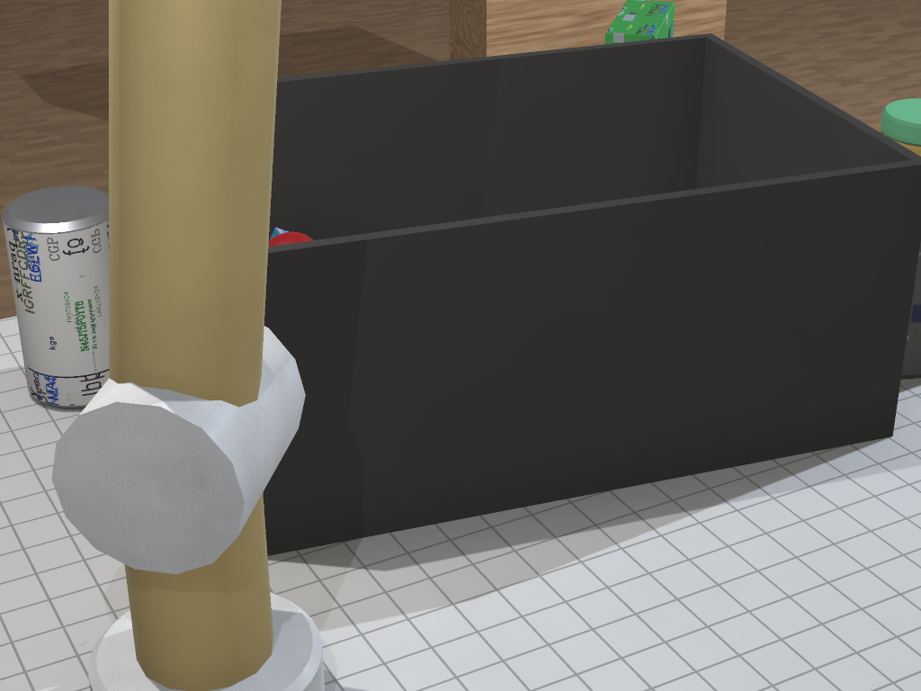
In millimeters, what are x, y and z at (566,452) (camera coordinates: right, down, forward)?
(57, 57, 842)

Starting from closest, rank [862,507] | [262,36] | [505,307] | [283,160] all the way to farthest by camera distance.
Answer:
1. [262,36]
2. [505,307]
3. [862,507]
4. [283,160]

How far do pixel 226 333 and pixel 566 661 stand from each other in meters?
0.251

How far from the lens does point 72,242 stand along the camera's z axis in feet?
2.931

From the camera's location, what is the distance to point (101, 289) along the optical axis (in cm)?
91.6

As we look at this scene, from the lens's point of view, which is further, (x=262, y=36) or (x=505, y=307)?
(x=505, y=307)

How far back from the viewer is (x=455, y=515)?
0.836 m

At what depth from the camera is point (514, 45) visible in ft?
8.551

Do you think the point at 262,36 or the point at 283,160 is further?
the point at 283,160

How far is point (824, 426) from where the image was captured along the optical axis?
89.3 centimetres

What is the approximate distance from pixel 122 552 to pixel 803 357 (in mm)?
415

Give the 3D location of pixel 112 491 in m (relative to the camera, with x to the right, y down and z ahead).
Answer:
(-0.134, 0.057, 0.604)

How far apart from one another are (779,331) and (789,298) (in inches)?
0.78

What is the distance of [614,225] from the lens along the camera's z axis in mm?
789

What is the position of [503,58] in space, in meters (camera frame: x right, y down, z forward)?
(0.028, -0.184, 1.006)

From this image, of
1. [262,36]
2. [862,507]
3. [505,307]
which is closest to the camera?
[262,36]

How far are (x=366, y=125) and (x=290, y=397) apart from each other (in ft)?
1.251

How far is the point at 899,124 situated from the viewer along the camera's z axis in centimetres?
101.4

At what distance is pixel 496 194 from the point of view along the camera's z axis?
104.7 cm

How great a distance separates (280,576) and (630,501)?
0.644 ft

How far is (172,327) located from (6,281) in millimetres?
2073

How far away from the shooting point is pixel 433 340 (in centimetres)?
78.4

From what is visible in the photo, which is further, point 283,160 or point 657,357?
point 283,160
